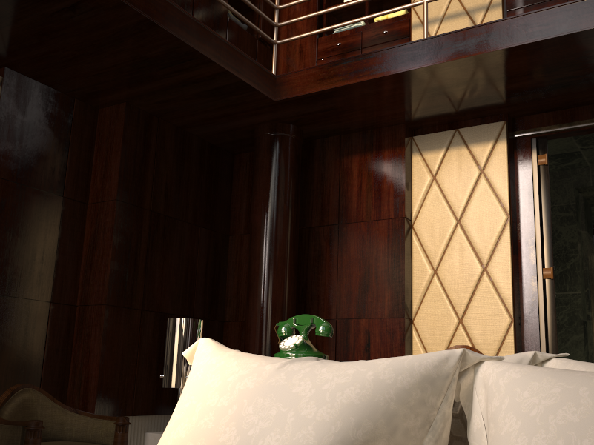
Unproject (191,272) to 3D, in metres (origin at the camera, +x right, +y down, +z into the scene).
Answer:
(-0.69, 0.33, 4.32)

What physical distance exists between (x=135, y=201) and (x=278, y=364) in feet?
10.4

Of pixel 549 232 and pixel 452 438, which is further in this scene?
pixel 549 232

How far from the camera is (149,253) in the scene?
13.2 feet

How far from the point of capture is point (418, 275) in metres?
3.95

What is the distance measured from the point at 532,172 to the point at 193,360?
126 inches

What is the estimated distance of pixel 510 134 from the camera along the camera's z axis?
392 centimetres

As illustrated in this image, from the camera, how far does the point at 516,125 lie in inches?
156

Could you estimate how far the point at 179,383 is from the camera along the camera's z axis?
169 centimetres

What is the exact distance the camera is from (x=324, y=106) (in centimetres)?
393

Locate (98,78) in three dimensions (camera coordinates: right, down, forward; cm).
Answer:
(-110, -80, 367)

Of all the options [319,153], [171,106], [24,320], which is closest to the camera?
[24,320]

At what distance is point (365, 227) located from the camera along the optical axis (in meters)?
4.11

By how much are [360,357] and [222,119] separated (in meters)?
1.71

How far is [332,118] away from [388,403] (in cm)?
337

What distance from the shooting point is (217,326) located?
4.49 m

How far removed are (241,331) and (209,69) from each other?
182 centimetres

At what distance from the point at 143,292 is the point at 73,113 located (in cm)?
114

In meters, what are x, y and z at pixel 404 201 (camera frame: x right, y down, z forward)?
(0.66, -0.13, 4.01)

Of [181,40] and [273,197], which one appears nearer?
[181,40]

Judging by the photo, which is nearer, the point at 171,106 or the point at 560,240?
the point at 171,106

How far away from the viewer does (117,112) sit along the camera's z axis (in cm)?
399

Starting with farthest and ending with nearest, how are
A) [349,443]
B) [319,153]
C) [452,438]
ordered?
[319,153] > [452,438] > [349,443]
